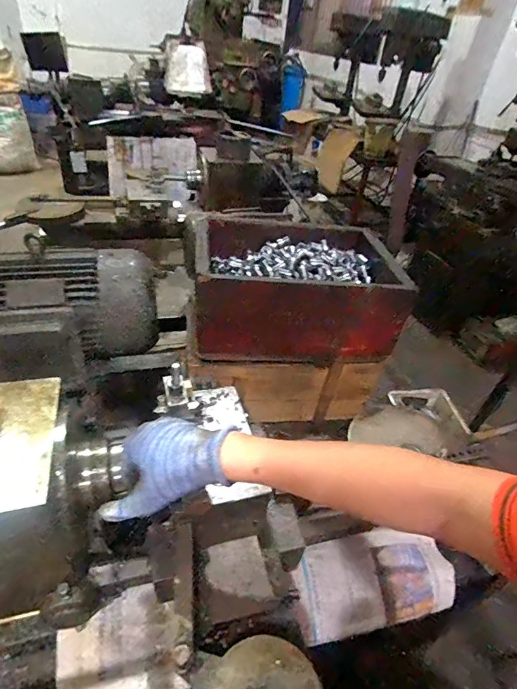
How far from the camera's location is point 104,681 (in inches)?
18.45

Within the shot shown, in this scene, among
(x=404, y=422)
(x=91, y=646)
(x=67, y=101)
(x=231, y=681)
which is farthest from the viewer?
(x=67, y=101)

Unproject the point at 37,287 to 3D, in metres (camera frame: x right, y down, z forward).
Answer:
(-0.345, -0.089, 0.616)

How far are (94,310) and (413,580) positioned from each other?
63.2 centimetres

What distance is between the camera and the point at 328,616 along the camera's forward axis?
531 millimetres

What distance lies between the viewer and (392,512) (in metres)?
0.348

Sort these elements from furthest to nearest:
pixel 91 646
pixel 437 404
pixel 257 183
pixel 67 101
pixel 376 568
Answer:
1. pixel 67 101
2. pixel 257 183
3. pixel 437 404
4. pixel 376 568
5. pixel 91 646

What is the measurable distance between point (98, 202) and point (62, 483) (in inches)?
44.85

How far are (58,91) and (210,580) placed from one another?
9.049 ft

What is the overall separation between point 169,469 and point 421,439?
17.01 inches

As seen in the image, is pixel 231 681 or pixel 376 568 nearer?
pixel 231 681

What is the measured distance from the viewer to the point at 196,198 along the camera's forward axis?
1.327 metres

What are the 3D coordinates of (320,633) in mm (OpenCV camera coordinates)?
(80, 375, 517)

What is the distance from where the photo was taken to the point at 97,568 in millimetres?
445

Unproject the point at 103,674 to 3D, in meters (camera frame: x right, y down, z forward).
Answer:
(-0.186, 0.395, 0.468)

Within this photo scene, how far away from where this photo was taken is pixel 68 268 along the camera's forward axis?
25.66 inches

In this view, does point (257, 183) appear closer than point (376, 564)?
No

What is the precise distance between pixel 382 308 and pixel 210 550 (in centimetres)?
42.8

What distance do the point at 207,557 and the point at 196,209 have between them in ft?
3.798

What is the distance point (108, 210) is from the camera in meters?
1.252

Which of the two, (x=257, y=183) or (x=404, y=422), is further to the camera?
(x=257, y=183)

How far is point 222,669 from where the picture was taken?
0.353 m

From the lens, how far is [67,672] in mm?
457
